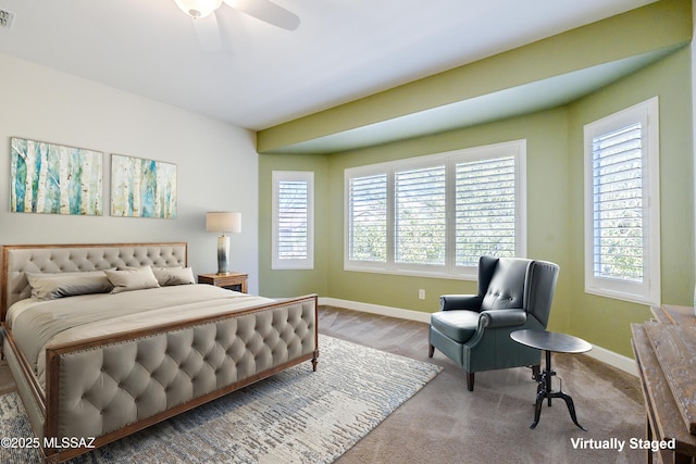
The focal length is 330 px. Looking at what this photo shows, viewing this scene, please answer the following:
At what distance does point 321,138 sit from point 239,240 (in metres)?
2.04

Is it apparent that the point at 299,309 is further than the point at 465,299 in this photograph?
No

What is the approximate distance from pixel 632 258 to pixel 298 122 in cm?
423

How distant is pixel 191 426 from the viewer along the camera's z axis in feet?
6.71

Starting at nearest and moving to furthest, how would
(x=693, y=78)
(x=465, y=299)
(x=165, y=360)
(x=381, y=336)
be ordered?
1. (x=165, y=360)
2. (x=693, y=78)
3. (x=465, y=299)
4. (x=381, y=336)

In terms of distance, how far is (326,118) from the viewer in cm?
449

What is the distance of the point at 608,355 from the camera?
3.06 metres

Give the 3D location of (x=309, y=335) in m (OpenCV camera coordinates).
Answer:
(-0.34, 0.91, 2.86)

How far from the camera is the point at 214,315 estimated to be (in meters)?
2.20

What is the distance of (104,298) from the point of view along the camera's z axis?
9.40 feet

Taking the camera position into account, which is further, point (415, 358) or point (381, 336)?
point (381, 336)

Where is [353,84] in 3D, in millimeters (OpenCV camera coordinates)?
(68, -1690, 3721)

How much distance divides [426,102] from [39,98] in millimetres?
4020

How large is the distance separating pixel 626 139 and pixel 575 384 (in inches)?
85.4

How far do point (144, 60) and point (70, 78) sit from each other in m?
1.03

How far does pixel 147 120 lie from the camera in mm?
4133

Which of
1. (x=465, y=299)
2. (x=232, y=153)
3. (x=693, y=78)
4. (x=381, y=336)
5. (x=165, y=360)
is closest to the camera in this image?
(x=165, y=360)

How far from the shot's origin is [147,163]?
13.5 ft

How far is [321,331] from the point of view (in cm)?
414

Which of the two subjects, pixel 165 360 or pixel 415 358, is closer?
pixel 165 360

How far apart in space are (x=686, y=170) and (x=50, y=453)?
14.2ft

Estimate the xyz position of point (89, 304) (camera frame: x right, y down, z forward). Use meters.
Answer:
(-2.07, 0.58, 2.61)

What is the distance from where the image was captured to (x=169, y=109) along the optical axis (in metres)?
4.34
